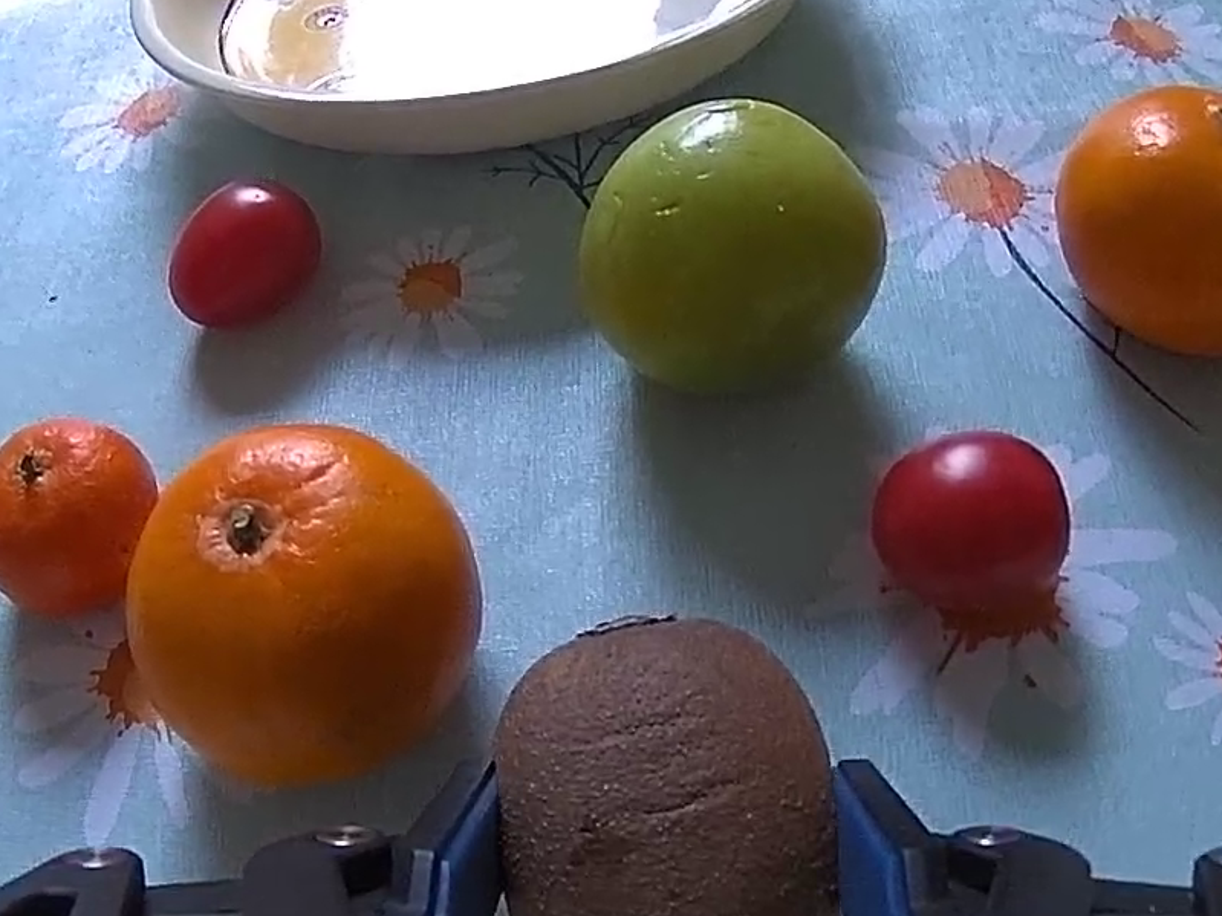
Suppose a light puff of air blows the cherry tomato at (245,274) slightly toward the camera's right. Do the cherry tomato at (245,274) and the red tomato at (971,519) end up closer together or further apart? closer together
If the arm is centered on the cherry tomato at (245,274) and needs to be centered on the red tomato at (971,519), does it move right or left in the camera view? right
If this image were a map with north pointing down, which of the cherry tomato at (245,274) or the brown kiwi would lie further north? the brown kiwi
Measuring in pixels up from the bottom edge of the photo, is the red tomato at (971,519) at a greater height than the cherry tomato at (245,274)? no
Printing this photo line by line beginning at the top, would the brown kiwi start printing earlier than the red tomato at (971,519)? no
